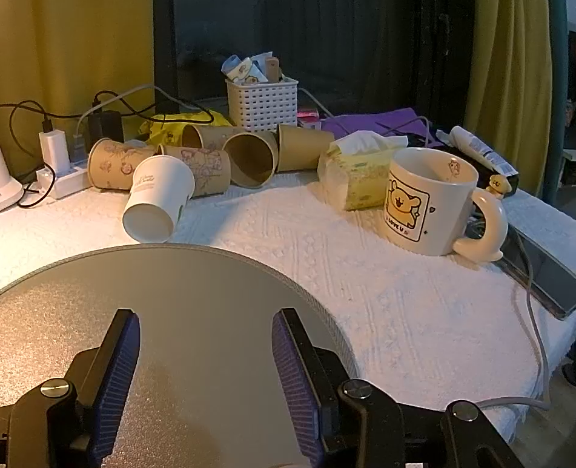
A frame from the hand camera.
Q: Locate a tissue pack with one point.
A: (355, 175)
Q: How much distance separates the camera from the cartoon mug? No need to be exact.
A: Approx. 342 millimeters
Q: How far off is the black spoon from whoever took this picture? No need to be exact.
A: Black spoon not visible
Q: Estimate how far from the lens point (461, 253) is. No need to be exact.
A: Approx. 363 millimeters
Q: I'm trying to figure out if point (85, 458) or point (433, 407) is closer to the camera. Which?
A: Point (85, 458)
